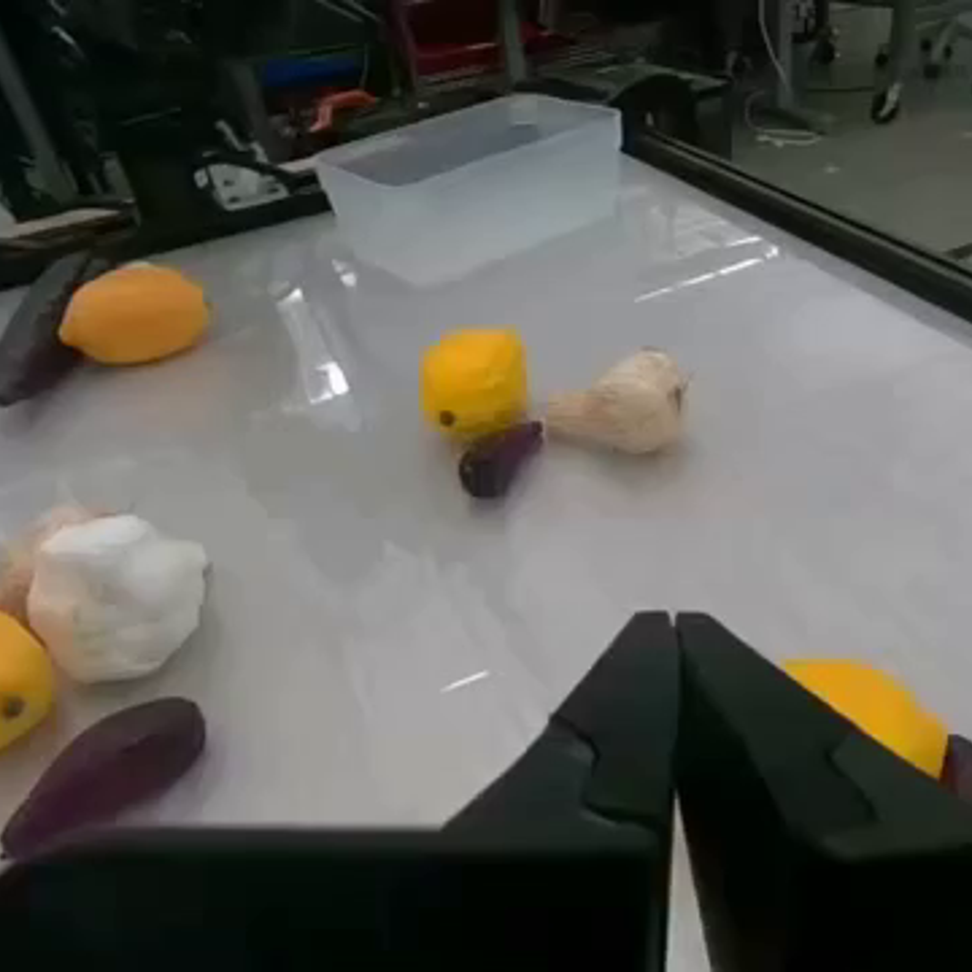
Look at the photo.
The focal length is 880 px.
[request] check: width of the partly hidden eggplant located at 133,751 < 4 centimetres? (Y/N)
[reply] Y
